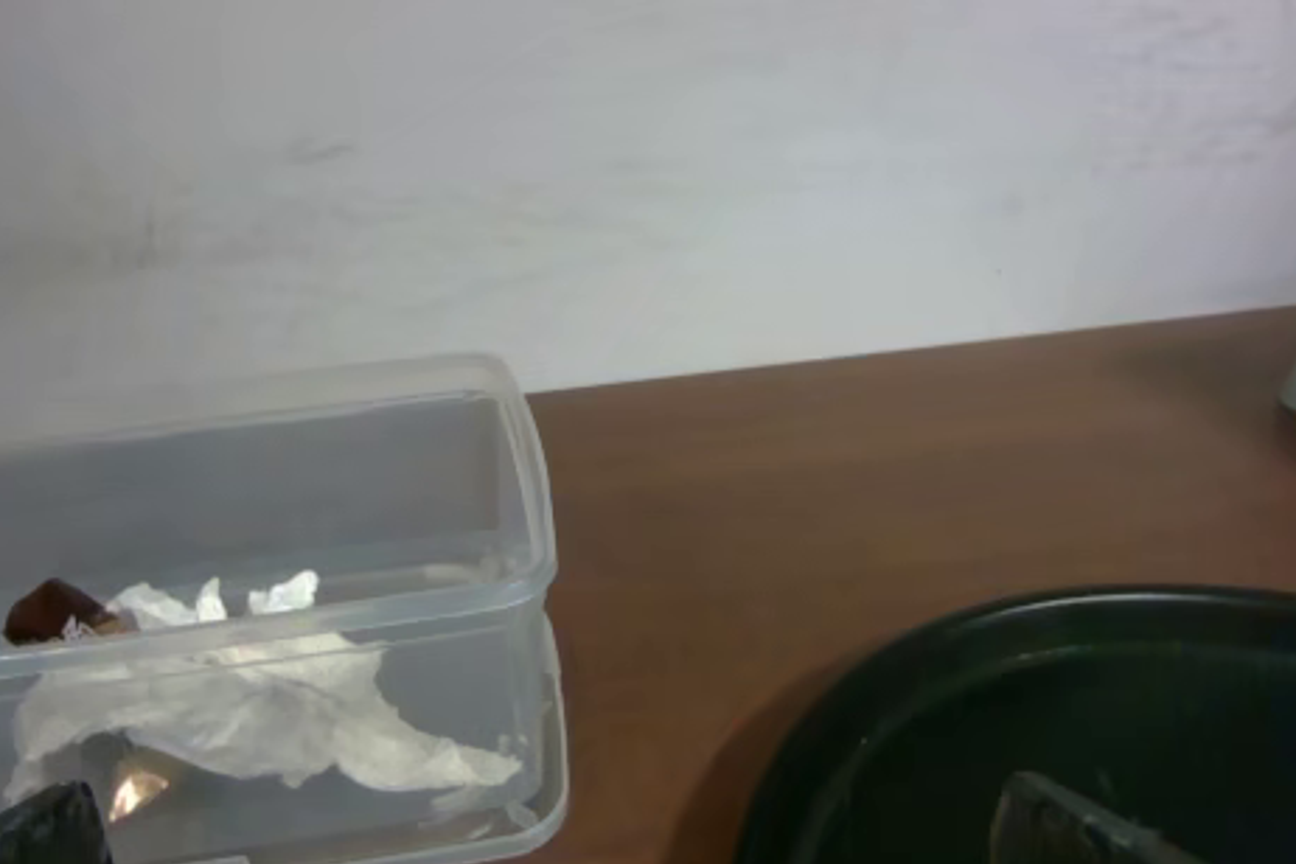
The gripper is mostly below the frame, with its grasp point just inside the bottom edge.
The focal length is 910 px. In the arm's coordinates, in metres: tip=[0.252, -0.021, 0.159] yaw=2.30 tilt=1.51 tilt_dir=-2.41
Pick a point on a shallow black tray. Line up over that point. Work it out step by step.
Shallow black tray: at (1235, 711)
Going straight down, the gripper lands: below the image
Error right in the image ~ 0.238 m
Error up in the image ~ 0.184 m
Image right, in the arm's axes = (cos(yaw), sin(yaw)) = (cos(2.30), sin(2.30)) = (-0.666, 0.746)
Image up, in the arm's axes = (-sin(yaw), cos(yaw)) = (-0.746, -0.666)
Move = error right * image right + error up * image up = 0.238 * (-0.666, 0.746) + 0.184 * (-0.746, -0.666) = (-0.296, 0.055) m
Target = tip + move = (0.252, -0.021) + (-0.296, 0.055) = (-0.044, 0.034) m
Length of the move = sqrt((-0.296)**2 + 0.055**2) = 0.301 m
Lined up before the move (within 0.02 m)? 0.301 >= 0.02, so no
